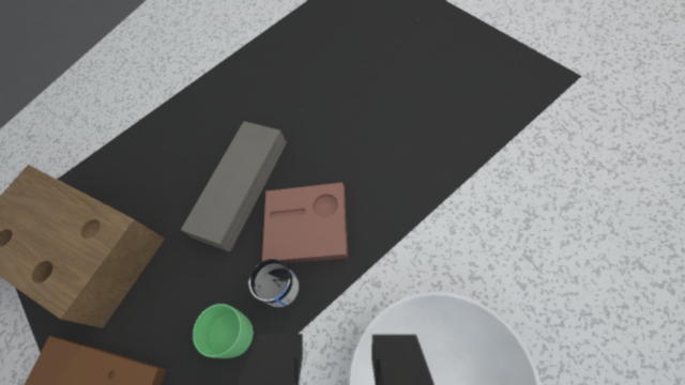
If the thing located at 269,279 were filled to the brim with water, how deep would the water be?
2.7 cm
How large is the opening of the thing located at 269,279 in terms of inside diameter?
3.9 cm
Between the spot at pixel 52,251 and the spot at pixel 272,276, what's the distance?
22.9 cm
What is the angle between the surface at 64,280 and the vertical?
90 deg
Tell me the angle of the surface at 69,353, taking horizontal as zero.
0 deg
